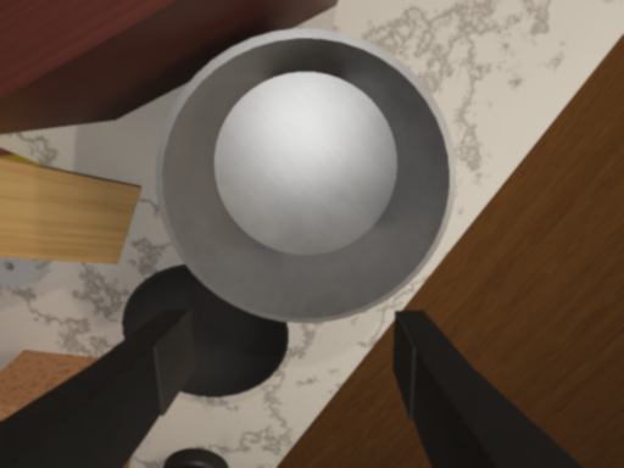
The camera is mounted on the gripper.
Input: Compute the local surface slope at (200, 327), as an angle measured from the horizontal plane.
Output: Roughly 0 degrees.
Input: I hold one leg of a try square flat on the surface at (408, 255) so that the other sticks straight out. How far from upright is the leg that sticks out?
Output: Roughly 86 degrees.
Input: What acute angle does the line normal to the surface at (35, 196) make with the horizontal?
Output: Roughly 56 degrees.
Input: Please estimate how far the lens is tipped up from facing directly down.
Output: Roughly 22 degrees.
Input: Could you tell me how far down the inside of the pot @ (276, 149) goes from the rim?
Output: Roughly 8.8 cm.
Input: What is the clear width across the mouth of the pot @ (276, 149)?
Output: Roughly 19.0 cm.
